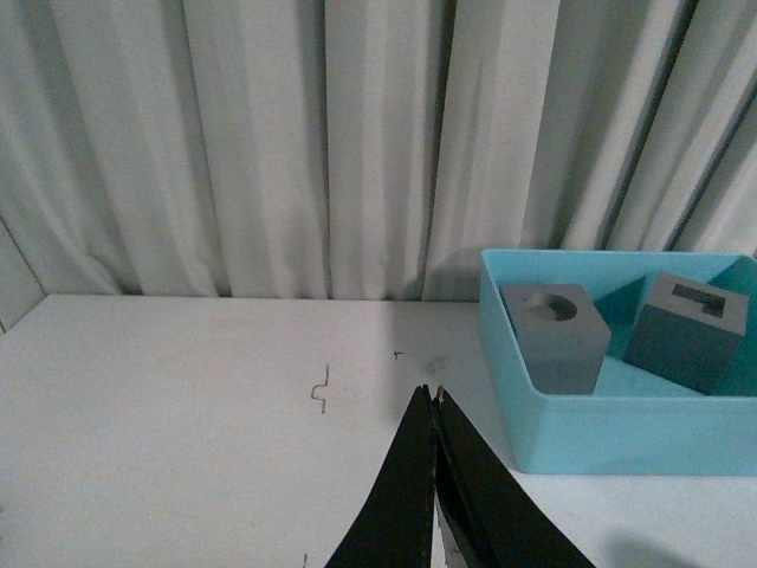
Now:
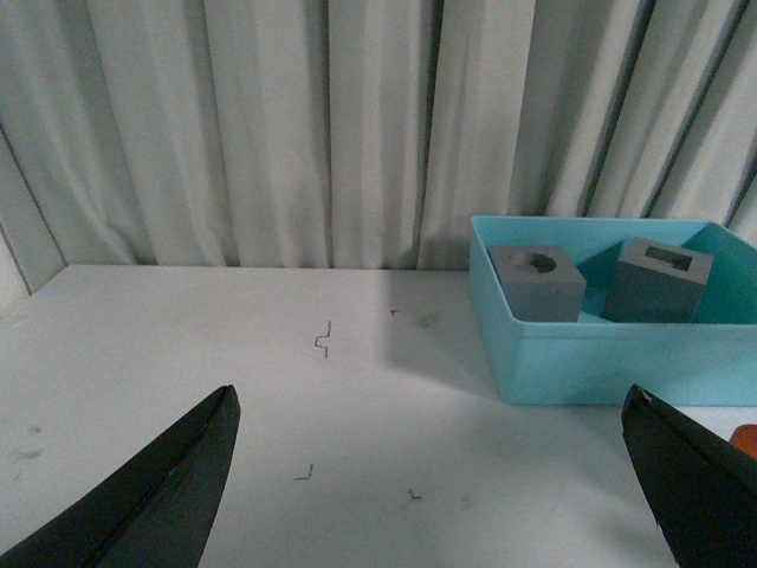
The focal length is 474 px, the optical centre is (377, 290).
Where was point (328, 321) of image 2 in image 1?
[326, 365]
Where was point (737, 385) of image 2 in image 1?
out of view
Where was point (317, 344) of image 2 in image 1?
[314, 396]
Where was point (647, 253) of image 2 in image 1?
[675, 293]
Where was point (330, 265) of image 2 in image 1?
[329, 296]
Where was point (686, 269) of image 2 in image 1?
[720, 314]
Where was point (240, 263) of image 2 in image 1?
[232, 293]
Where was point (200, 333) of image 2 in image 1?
[186, 379]
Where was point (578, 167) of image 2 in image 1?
[601, 195]
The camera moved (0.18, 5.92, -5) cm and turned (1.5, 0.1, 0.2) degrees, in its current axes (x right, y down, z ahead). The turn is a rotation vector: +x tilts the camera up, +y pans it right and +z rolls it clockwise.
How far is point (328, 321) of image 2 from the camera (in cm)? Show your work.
Same point in image 1: (326, 365)
Lens distortion: small
Corrected for the turn = (326, 365) rotated by (-1.5, -0.1, -0.2) degrees = (325, 378)
Parallax in y = 378 − 321 = 57 px
Pixels from centre = 378 − 290 = 88 px
Depth = (focal length × move down − pixels from centre × move ahead) / parallax = (474 × 5.92 − 88 × (-5)) / 57 = (2806.08 − (-440)) / 57 = 3246.08 / 57 = 56.9 cm
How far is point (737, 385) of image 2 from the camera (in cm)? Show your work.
Same point in image 1: out of view, so can't triangulate
Depth by eye ≈ 43.4 cm
